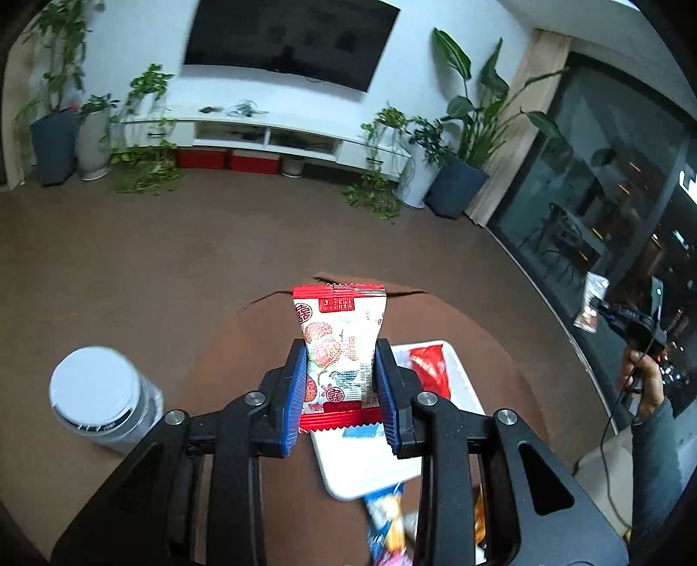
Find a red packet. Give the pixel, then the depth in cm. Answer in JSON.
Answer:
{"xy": [429, 368], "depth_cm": 46.1}

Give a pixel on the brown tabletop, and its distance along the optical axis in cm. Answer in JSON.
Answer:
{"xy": [247, 355], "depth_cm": 45.2}

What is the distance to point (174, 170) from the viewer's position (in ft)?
5.248

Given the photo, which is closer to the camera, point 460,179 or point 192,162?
point 192,162

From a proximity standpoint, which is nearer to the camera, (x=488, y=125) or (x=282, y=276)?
(x=282, y=276)

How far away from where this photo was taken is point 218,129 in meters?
1.658

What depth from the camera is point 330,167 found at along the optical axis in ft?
7.245

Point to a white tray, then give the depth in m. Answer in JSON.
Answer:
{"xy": [370, 466], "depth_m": 0.351}

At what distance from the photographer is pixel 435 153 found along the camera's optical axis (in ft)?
6.598

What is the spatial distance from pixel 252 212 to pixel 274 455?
171.4 cm

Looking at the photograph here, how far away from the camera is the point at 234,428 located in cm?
6.2

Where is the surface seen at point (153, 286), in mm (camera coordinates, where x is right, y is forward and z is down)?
(-870, 1030, 34)

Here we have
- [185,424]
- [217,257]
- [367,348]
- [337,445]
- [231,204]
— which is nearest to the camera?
[185,424]

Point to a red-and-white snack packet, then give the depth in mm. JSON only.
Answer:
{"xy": [339, 353], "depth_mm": 114}

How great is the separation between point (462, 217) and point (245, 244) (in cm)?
234.7

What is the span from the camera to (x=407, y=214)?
2245mm

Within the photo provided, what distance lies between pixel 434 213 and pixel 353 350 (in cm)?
264.4

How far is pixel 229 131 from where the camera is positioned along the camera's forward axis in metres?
1.713

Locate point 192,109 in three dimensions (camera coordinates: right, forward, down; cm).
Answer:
(-112.0, 149.5, -129.2)

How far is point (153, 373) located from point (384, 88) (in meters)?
2.437

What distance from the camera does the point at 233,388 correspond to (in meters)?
0.399
